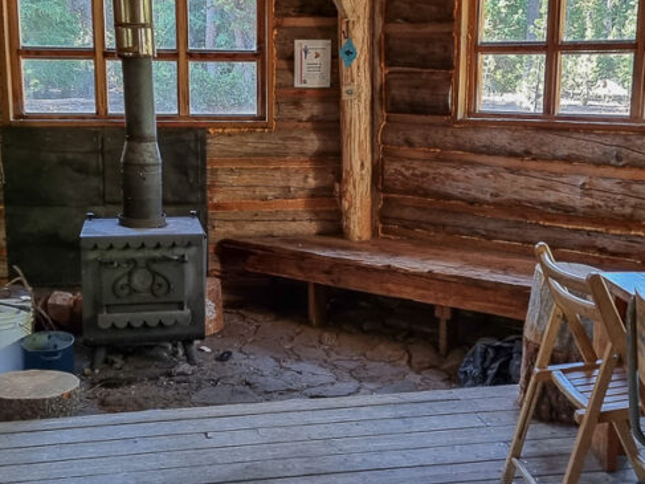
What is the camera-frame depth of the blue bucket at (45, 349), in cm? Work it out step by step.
Edges: (21, 351), (75, 351)
Actual size parallel to the image plane ≈ 33.1 cm
Size in pixels = 75 - 21 = 54 px
Focal length ≈ 780 px
Distance = focal length * actual size / size in pixels = 780 * 33.1 / 54 = 478.1 cm
